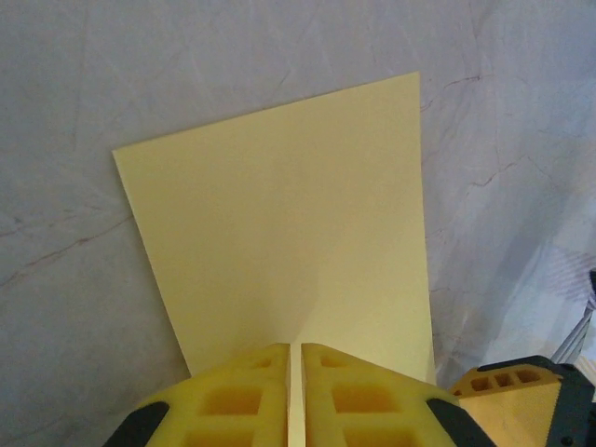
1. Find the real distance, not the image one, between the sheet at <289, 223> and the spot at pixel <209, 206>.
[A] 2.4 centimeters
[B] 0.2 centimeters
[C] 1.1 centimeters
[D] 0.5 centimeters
[A]
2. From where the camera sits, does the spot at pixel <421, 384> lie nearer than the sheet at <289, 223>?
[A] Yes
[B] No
[A]
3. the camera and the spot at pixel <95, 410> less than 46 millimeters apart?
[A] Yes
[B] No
[B]
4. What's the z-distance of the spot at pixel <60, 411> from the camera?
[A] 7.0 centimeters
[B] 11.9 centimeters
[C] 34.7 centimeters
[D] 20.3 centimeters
[A]
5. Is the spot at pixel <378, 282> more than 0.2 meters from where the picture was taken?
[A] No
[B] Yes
[A]
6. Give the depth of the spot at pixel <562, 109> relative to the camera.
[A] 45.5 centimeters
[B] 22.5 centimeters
[B]
